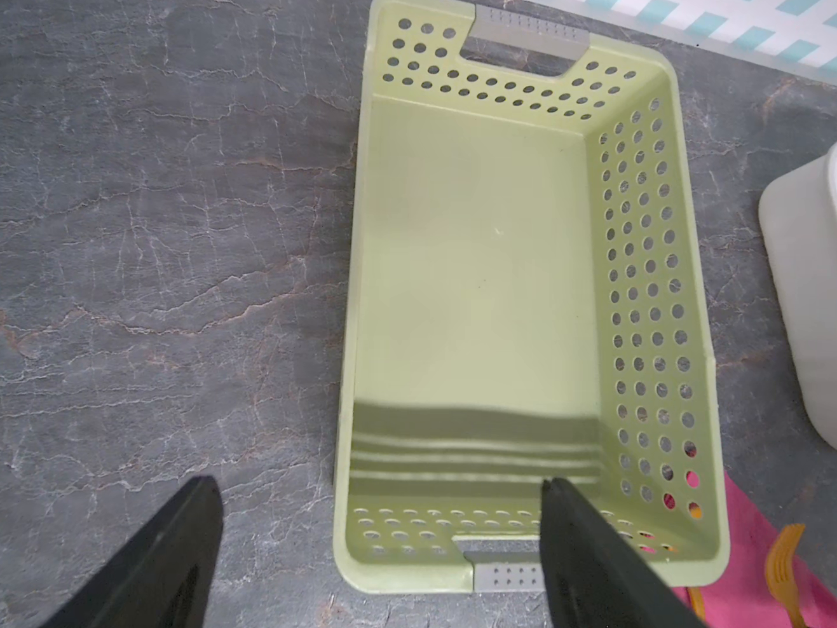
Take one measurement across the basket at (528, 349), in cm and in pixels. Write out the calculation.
Physical size ≈ 29.6 cm
Edges: (530, 18), (530, 589)
Size in pixels = 589 - 18 = 571 px
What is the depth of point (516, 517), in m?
0.257
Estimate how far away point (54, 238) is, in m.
0.264
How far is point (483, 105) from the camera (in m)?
0.331
